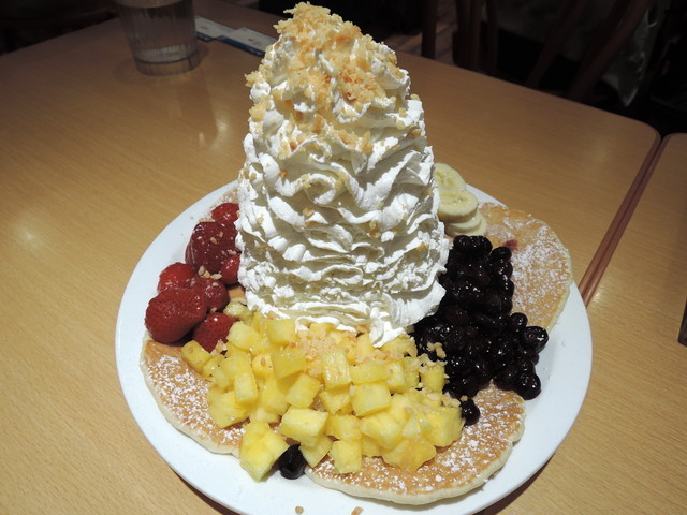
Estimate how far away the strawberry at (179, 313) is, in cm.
23.9
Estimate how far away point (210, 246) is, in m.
0.26
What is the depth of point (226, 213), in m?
0.28
